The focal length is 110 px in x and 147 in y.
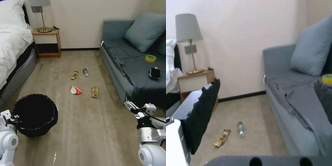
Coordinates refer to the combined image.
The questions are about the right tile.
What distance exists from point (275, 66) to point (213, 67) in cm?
100.5

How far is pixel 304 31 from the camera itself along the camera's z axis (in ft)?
4.617

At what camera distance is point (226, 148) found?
0.963 meters

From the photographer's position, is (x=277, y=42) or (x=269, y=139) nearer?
(x=269, y=139)

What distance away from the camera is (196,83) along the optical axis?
158.2 cm

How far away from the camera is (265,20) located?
1.782m

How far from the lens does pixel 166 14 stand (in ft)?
5.838

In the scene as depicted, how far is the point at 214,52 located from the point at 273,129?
1.328 m

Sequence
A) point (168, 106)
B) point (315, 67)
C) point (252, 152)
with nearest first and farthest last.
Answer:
1. point (252, 152)
2. point (315, 67)
3. point (168, 106)

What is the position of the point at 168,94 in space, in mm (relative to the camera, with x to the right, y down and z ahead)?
(-979, 105, 1449)

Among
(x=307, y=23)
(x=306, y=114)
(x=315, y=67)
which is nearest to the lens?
(x=306, y=114)

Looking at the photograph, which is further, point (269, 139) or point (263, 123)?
point (263, 123)

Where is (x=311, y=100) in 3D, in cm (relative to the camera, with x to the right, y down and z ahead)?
(37.3, 7.8, 63.8)

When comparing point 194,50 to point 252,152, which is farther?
point 194,50

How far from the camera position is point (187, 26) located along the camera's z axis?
150.1cm

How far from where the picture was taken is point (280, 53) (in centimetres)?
168.8

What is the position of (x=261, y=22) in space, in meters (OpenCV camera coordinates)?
(0.198, -0.726, 1.788)

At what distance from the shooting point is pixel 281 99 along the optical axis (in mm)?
782

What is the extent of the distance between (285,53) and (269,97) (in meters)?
0.658

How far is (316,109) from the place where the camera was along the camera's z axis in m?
0.538

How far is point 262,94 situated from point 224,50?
0.842 m

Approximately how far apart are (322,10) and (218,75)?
1.675m

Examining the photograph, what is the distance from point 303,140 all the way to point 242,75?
59.88 inches
